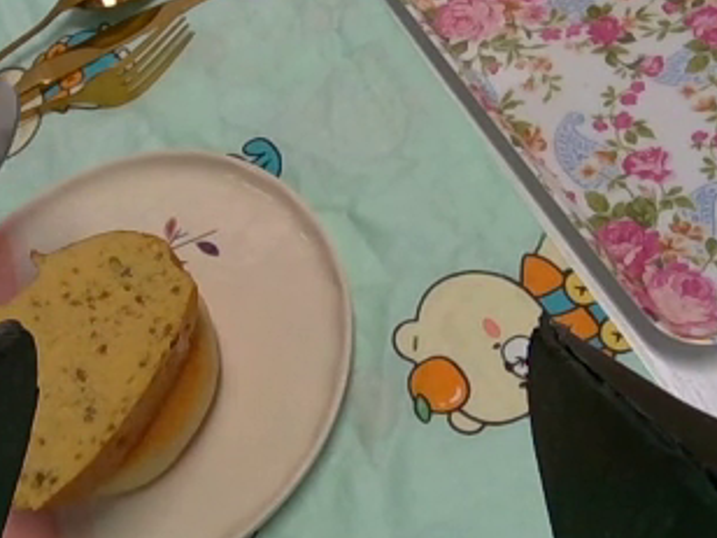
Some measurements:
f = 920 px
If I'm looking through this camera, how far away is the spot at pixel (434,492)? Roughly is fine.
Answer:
Depth: 356 millimeters.
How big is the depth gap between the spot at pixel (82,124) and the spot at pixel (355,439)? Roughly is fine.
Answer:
Something like 108 millimeters.
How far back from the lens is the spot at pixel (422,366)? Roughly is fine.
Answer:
Around 380 millimeters.
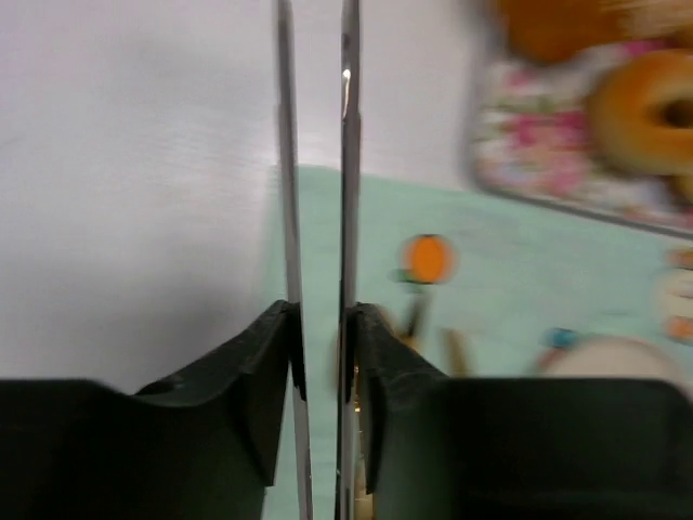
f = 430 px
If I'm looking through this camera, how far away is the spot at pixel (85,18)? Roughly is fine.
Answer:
Depth: 221 millimeters.
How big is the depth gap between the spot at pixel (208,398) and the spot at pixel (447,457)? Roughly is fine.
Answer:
Something like 33 millimeters.
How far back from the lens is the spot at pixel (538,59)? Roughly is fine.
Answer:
Around 297 millimeters.
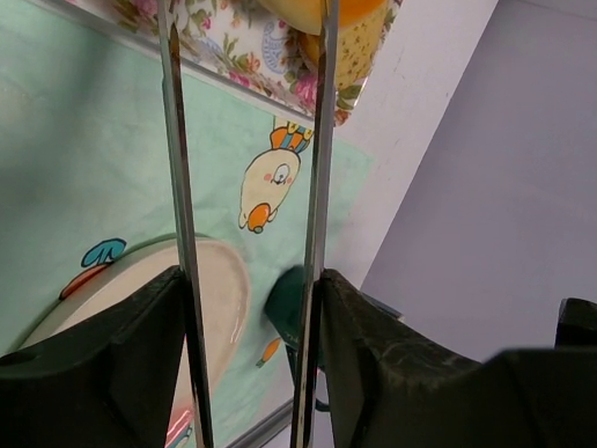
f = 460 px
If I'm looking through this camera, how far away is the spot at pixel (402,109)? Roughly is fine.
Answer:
Depth: 514 millimeters.
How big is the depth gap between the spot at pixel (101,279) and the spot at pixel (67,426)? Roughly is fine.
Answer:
Something like 155 millimeters.
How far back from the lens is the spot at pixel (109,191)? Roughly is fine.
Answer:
Around 203 millimeters.
